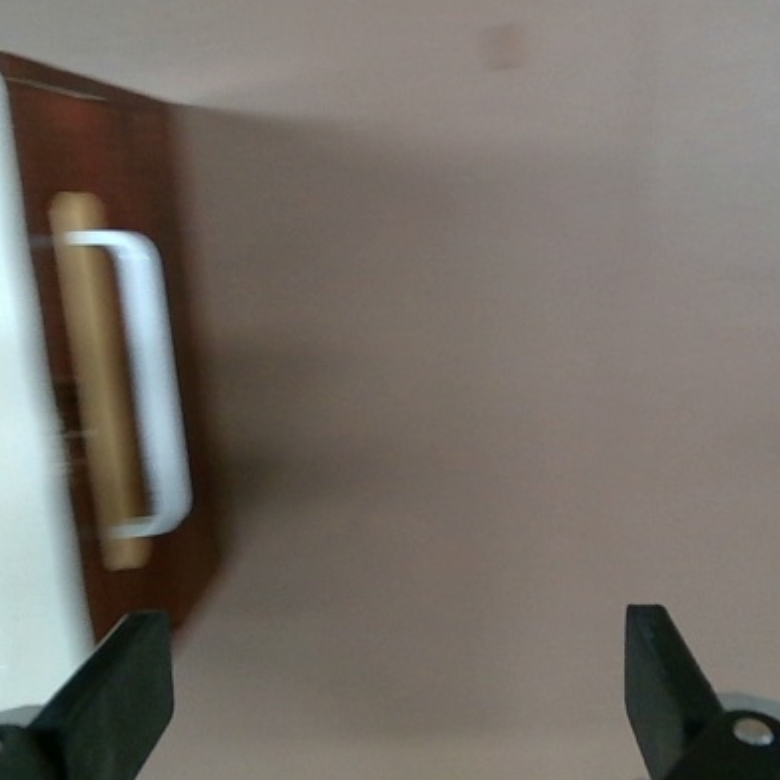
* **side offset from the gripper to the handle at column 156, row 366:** 16 centimeters left
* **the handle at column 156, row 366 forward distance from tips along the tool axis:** 31 centimeters
